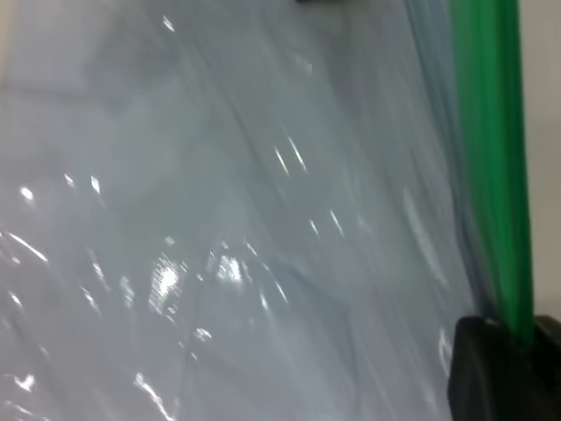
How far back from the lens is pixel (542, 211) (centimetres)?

~21.7 cm

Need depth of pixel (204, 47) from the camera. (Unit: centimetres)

~25.4 cm

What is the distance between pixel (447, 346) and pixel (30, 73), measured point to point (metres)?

~0.210 m

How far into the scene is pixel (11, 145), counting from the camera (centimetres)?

~25.1 cm

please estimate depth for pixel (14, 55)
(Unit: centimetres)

~25.7 cm

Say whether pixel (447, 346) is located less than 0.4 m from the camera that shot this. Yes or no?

yes

